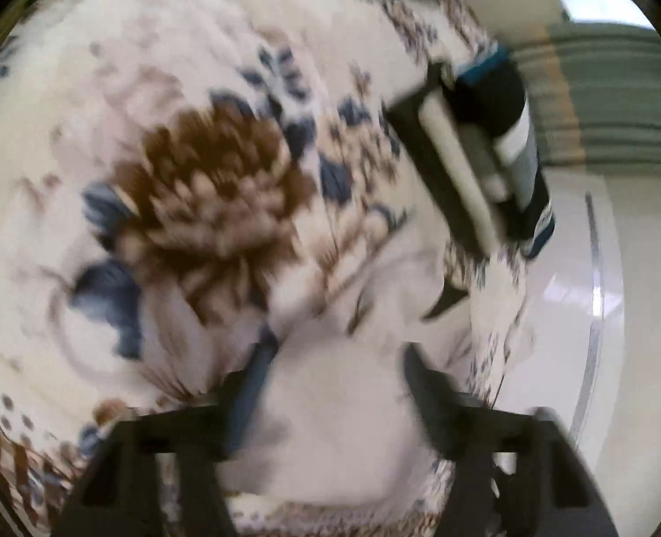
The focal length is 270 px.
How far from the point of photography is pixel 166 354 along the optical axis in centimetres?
14.0

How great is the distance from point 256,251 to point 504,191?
0.31 m

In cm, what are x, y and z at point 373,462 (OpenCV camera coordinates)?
(5.4, 24.7, 27.9)

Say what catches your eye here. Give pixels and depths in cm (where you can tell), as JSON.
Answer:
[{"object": "floral bedspread", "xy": [191, 197], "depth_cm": 14.8}, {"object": "small white garment", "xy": [332, 400], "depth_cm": 22.8}, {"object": "white glossy floor", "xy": [597, 329]}]

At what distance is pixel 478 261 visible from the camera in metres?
0.44

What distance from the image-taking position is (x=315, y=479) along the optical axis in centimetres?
22.0

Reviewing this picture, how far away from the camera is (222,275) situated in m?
0.17

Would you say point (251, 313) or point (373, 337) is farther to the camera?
point (373, 337)

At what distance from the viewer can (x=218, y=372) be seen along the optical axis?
16.3 centimetres

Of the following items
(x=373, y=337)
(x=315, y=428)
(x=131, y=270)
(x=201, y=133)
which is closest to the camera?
(x=131, y=270)

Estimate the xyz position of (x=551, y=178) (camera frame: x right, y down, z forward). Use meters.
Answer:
(1.188, -0.496, 1.037)

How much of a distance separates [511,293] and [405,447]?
1.645ft

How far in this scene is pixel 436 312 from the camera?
34.7cm

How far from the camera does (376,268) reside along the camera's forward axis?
26.1 cm

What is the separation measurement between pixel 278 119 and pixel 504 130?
0.814ft

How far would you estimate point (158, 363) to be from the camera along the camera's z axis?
0.448 feet

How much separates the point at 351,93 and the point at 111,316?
0.27 meters
